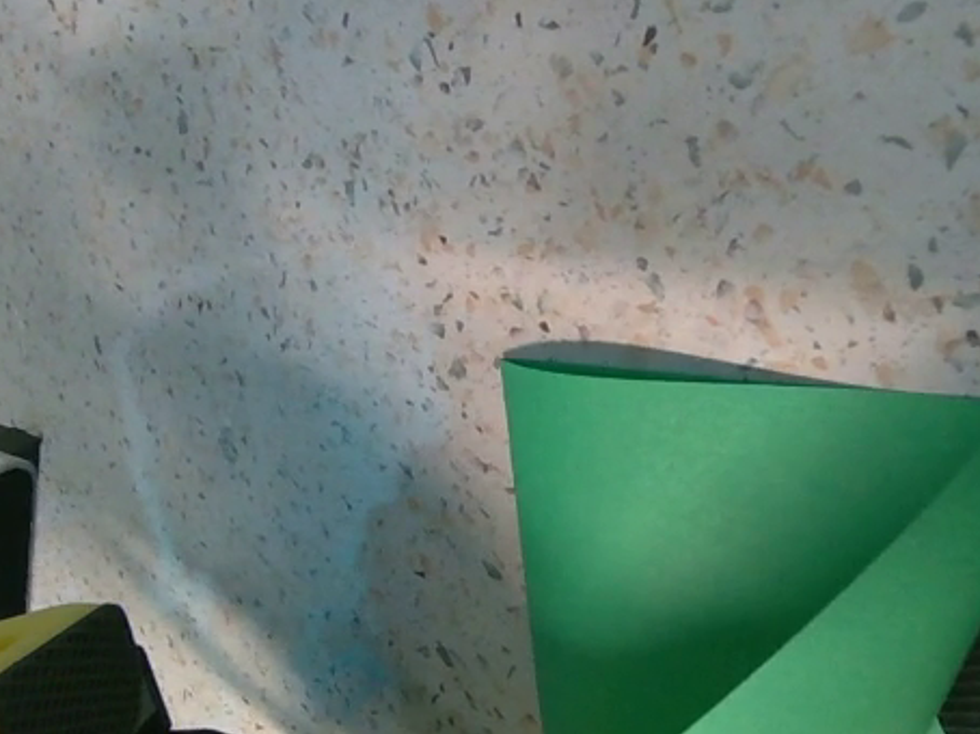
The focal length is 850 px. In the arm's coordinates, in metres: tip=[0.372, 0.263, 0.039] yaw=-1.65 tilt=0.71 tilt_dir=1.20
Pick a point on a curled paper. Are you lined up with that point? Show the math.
Curled paper: pixel (743, 562)
Going straight down, the gripper lands at: (667, 551)
Offset right in the image ≈ 0.011 m
Offset up in the image ≈ 0.003 m
Image right, in the arm's axes = (cos(yaw), sin(yaw)) = (cos(-1.65), sin(-1.65)) = (-0.079, -0.997)
Image up, in the arm's axes = (-sin(yaw), cos(yaw)) = (0.997, -0.079)
Move = offset right × image right + offset up × image up = 0.011 × (-0.079, -0.997) + 0.003 × (0.997, -0.079) = (0.002, -0.011) m
Goal = tip + move = (0.372, 0.263) + (0.002, -0.011) = (0.374, 0.252) m
Length of the move = √(0.002² + (-0.011)²) = 0.011 m
Lined up (within 0.02 m)? 0.011 < 0.02, so yes
